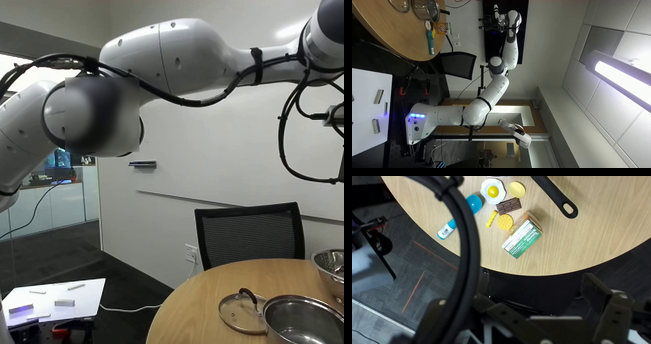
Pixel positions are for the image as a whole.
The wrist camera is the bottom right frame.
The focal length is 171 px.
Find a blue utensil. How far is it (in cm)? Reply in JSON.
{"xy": [445, 231], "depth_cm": 50.8}
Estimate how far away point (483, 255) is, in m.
0.563
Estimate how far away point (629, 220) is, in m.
0.469
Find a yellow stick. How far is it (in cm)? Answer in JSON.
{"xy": [491, 218], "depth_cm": 50.0}
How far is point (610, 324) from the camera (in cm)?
8.4
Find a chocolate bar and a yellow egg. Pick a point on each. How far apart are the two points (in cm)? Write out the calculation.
Chocolate bar: pixel (509, 206), depth ≈ 47.9 cm
Yellow egg: pixel (517, 189), depth ≈ 46.1 cm
Offset in the image plane ≈ 4.5 cm
Depth offset = 47.9 − 46.1 = 1.8 cm
Straight-line distance = √(offset in the image plane² + depth offset²) = √(4.5² + 1.8²) = 4.8 cm
